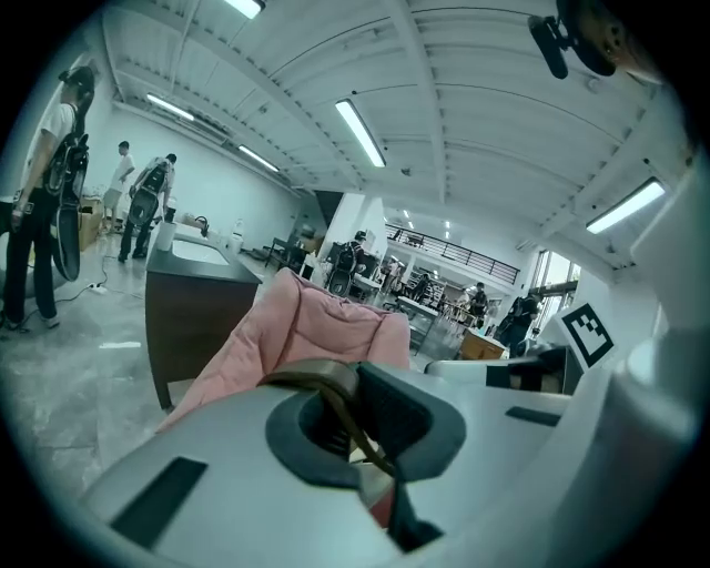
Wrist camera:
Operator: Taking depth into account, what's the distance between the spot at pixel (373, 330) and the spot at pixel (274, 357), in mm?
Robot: 414
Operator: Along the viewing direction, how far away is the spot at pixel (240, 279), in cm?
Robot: 62.6
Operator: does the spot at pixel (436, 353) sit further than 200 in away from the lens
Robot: no
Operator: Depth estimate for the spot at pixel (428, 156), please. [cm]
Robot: 198.5
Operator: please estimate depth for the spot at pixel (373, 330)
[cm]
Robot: 71.7
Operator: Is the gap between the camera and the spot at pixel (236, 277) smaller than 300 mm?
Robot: no
